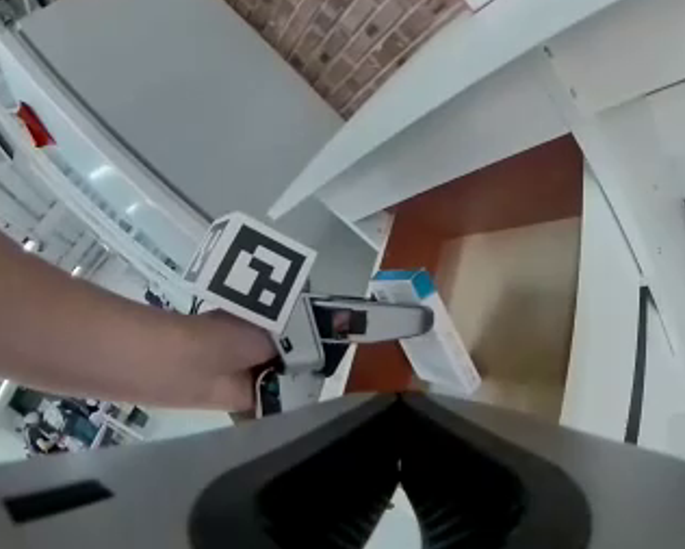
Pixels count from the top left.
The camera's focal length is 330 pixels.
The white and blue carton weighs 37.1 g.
Give me the depth of the spot at pixel [237, 174]. Use m. Leave out the unit.
0.769

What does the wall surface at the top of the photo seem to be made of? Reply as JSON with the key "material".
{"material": "brick"}

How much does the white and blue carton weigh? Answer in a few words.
37.1 g

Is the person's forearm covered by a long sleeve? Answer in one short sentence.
No, the forearm is bare.

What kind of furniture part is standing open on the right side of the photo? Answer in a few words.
An open drawer

